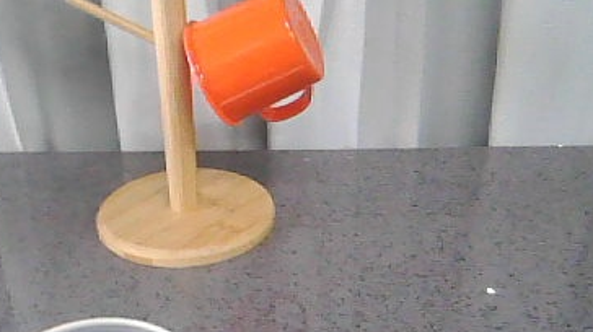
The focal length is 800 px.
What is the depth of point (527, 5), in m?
0.60
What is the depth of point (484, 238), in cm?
55.1
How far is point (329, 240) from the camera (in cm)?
56.2
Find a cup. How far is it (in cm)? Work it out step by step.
Pixel: (254, 52)
Edges: (201, 87), (316, 36)
Span in pixels = √((316 - 201)² + (87 - 36)²) = 126 px
Real span ≈ 8.2 cm
Distance from the camera = focal length · real span / span in pixels = 800 · 8.2 / 126 = 52.1 cm
